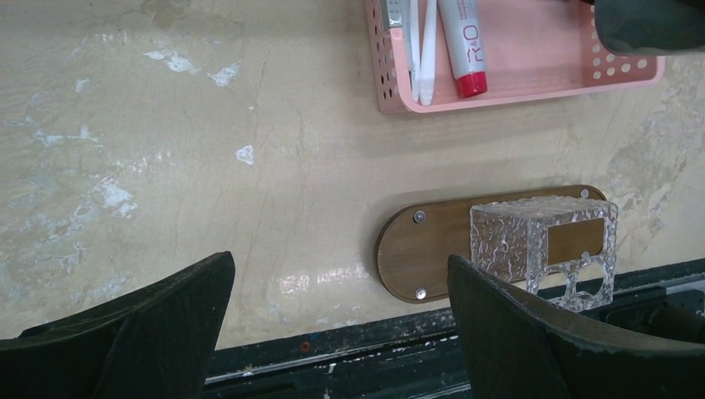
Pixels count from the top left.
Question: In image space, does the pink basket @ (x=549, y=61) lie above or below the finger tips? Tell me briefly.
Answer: In the picture, the pink basket @ (x=549, y=61) is above the finger tips.

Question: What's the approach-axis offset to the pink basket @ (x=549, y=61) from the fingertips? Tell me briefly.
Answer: Close to 31.6 cm.

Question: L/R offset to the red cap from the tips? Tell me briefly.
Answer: Close to 12.0 cm to the right.

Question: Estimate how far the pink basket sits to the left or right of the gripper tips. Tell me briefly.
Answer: Around 23.1 cm to the right.

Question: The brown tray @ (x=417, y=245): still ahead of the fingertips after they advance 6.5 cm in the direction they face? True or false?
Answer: true

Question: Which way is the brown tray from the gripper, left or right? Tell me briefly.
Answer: For the brown tray, it's right.

